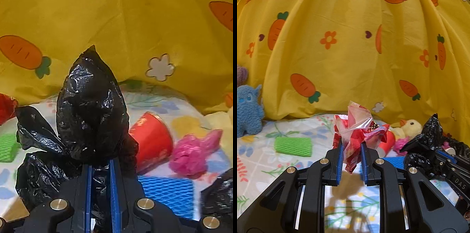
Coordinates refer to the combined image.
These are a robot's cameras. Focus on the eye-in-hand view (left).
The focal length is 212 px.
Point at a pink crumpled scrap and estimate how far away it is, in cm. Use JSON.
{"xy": [191, 154], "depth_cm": 26.9}
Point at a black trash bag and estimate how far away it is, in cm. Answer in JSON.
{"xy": [91, 108], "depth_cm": 10.9}
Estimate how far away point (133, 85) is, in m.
0.528
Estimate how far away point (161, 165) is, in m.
0.316
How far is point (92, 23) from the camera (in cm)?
40.2
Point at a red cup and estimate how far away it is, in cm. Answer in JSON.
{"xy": [151, 142], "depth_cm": 29.8}
